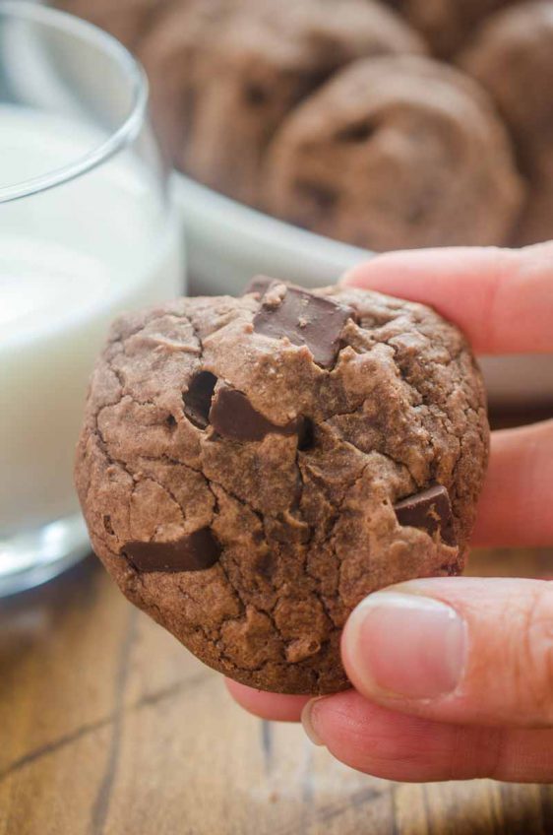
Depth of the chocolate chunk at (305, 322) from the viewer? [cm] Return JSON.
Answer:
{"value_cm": 22.3}
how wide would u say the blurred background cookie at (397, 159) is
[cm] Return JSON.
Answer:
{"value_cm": 5.2}
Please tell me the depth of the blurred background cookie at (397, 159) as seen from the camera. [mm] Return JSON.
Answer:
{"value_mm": 318}
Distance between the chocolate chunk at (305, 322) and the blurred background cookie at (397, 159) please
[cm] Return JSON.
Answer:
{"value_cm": 10.5}
